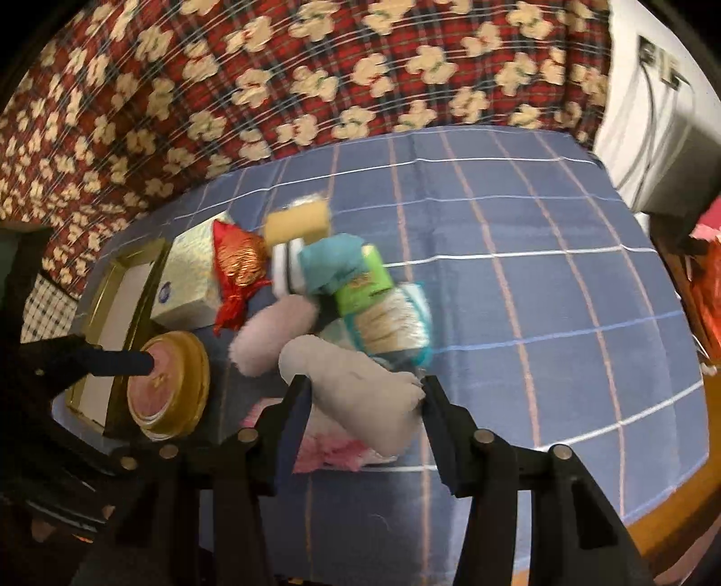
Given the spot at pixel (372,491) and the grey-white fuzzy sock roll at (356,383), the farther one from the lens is the spot at pixel (372,491).
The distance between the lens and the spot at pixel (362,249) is 24.8 centimetres.
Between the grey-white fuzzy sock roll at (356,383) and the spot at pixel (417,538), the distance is 15.0 centimetres.
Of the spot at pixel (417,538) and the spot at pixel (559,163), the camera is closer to the spot at pixel (417,538).
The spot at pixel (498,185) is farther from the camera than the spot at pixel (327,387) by 18.7 centimetres.
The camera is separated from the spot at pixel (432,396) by 9.6 centimetres.
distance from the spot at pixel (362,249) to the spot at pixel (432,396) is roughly 17.7 centimetres
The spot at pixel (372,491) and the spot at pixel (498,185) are 35.9 centimetres apart.
